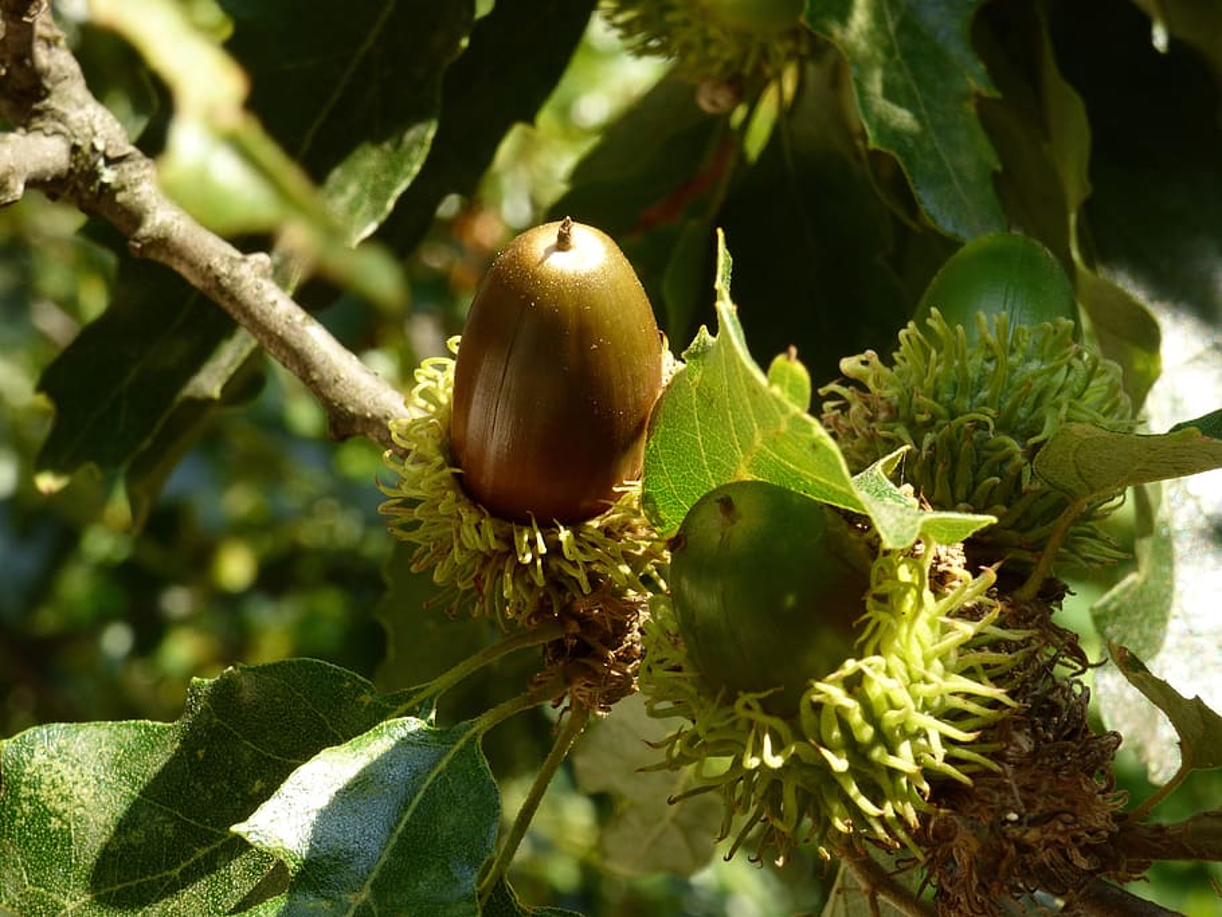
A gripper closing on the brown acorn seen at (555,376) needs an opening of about 2 cm.
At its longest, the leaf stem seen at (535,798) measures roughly 2 cm.
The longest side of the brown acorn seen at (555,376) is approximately 3 cm.
